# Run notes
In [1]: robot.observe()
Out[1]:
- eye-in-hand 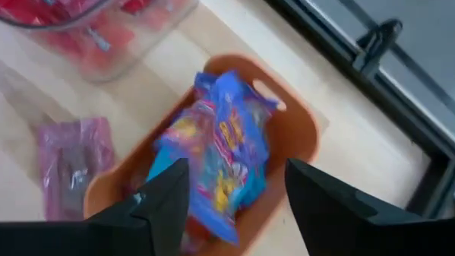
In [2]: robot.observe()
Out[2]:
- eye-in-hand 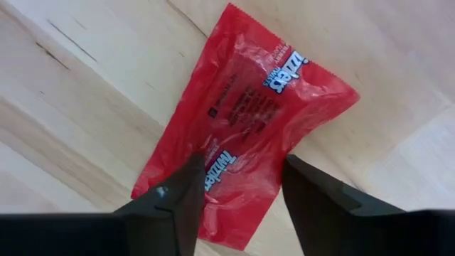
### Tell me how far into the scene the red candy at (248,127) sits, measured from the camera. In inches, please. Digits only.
3.4

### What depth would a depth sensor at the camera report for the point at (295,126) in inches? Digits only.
3.4

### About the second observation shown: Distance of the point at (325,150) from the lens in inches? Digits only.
3.9

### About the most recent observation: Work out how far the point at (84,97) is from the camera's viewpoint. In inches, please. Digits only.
4.0

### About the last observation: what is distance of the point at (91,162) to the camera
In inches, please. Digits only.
4.5

